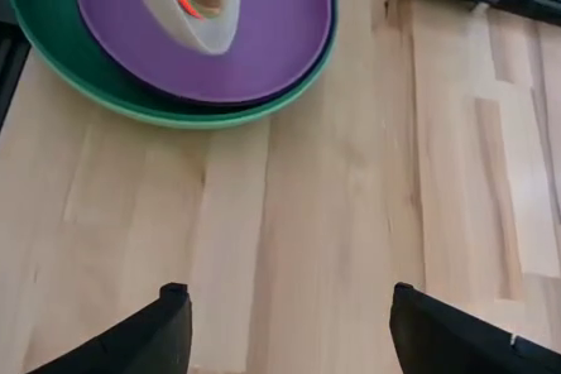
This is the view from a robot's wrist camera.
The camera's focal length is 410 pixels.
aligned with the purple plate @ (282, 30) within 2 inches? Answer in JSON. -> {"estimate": false}
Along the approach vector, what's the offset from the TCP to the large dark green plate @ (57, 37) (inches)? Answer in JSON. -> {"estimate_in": 9.1}
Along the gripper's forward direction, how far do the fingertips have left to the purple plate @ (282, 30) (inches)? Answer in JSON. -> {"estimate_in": 10.6}
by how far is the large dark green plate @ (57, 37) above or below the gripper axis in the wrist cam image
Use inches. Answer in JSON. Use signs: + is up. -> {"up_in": 3.3}
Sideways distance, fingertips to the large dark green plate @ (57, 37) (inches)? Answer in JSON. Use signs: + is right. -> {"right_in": -6.2}
